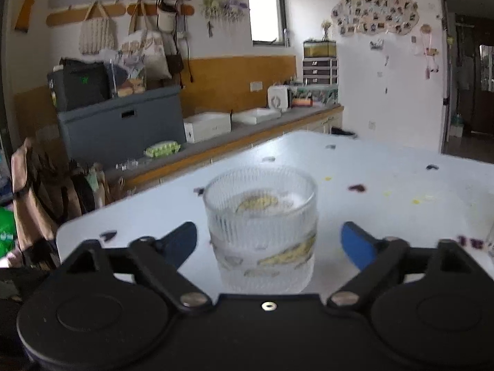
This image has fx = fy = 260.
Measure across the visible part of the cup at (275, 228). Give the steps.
True size ≈ 6.7 cm
Edges: (208, 231), (316, 227)
Apparent size = √((316 - 208)² + (231 - 227)²) = 108 px
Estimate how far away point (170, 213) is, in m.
0.370
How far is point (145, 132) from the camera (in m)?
1.330
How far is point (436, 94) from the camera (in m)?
1.965
